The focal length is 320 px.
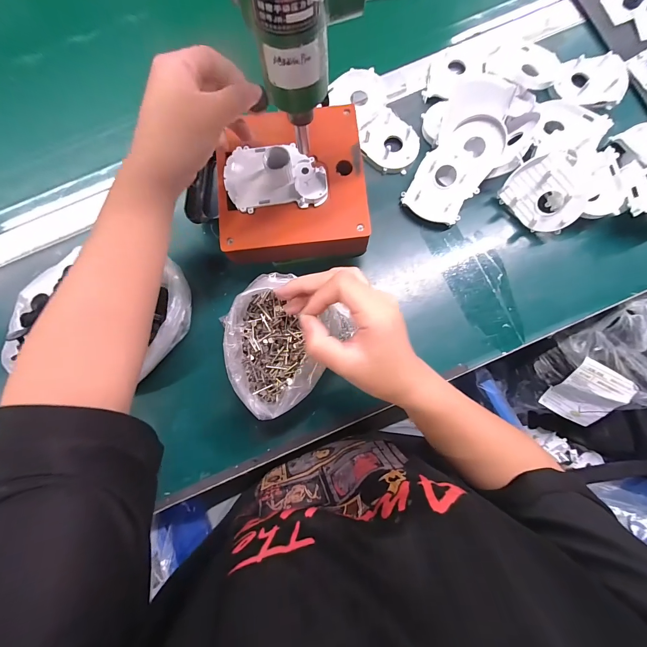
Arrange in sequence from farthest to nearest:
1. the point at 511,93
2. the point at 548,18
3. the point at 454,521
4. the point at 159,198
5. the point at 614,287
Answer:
the point at 548,18
the point at 614,287
the point at 511,93
the point at 159,198
the point at 454,521

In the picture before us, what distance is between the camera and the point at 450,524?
208 millimetres

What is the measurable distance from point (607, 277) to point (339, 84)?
396mm

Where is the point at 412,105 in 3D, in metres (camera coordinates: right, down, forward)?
(0.115, -0.283, 0.409)

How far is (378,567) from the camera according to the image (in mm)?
198

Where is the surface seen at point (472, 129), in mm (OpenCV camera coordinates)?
(170, -222, 360)

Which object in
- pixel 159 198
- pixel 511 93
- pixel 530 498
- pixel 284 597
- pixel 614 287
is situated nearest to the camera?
pixel 284 597

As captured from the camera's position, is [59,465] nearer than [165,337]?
Yes

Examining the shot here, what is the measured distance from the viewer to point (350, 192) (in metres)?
0.320

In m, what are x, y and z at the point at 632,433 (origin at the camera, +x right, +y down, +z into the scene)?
(0.500, 0.178, 0.511)

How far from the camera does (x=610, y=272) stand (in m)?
0.363

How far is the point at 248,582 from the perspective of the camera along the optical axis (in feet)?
0.622

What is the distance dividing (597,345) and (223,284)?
502 millimetres

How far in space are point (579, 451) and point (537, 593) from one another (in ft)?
1.726

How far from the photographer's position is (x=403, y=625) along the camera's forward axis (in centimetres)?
17.3

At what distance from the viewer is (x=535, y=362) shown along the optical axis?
48.6cm

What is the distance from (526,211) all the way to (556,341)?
21.4cm

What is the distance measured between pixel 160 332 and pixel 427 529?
307 mm

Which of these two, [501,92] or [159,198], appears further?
[501,92]

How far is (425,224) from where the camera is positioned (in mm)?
385

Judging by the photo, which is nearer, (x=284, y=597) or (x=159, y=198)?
(x=284, y=597)

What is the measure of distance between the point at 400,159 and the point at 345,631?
0.437m

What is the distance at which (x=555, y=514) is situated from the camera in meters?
0.259
